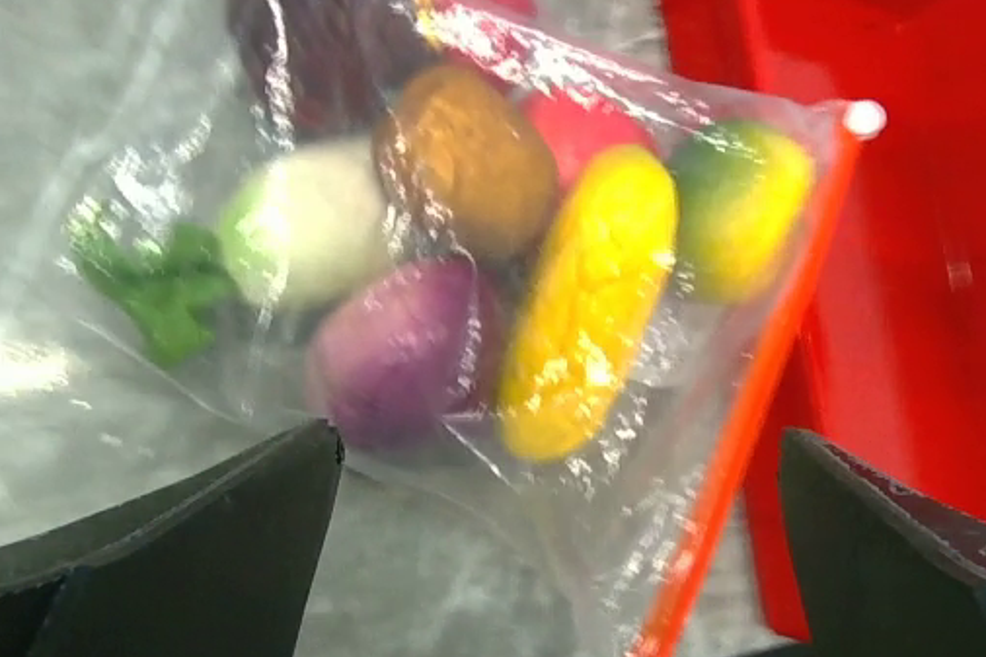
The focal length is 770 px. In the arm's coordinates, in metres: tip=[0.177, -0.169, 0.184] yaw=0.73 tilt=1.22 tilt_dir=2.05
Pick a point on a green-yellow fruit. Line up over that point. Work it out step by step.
Green-yellow fruit: pixel (743, 176)
Where the gripper would land: (317, 492)
Offset right in the picture ~ 0.111 m
Offset up in the picture ~ 0.114 m
Picture right, in the arm's axes = (cos(yaw), sin(yaw)) = (cos(0.73), sin(0.73)) = (0.745, 0.667)
Picture up, in the arm's axes = (-sin(yaw), cos(yaw)) = (-0.667, 0.745)
Move = offset right * picture right + offset up * picture up = 0.111 * (0.745, 0.667) + 0.114 * (-0.667, 0.745) = (0.007, 0.159) m
Goal = tip + move = (0.177, -0.169) + (0.007, 0.159) = (0.184, -0.010) m
Length of the move = sqrt(0.007**2 + 0.159**2) = 0.159 m
Already lined up (within 0.02 m)? 0.159 >= 0.02, so no
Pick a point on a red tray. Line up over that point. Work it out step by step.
Red tray: pixel (938, 361)
Where the gripper would land: (317, 492)
Offset right in the picture ~ 0.402 m
Offset up in the picture ~ 0.107 m
Picture right, in the arm's axes = (cos(yaw), sin(yaw)) = (cos(0.73), sin(0.73)) = (0.745, 0.667)
Picture up, in the arm's axes = (-sin(yaw), cos(yaw)) = (-0.667, 0.745)
Move = offset right * picture right + offset up * picture up = 0.402 * (0.745, 0.667) + 0.107 * (-0.667, 0.745) = (0.228, 0.348) m
Goal = tip + move = (0.177, -0.169) + (0.228, 0.348) = (0.405, 0.179) m
Length of the move = sqrt(0.228**2 + 0.348**2) = 0.416 m
Already lined up (within 0.02 m)? 0.416 >= 0.02, so no
